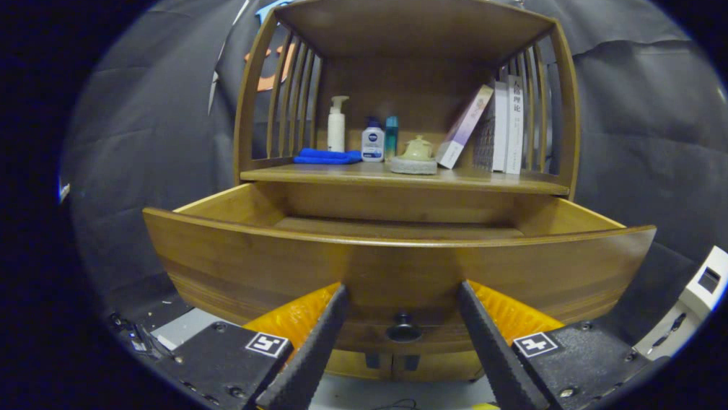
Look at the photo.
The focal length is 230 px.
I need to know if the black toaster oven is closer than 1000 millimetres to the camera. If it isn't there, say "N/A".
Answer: N/A
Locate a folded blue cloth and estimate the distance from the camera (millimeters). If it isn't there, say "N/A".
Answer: (327, 156), 520 millimetres
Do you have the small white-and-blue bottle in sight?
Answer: yep
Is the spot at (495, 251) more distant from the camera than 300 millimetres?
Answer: nope
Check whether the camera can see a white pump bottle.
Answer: yep
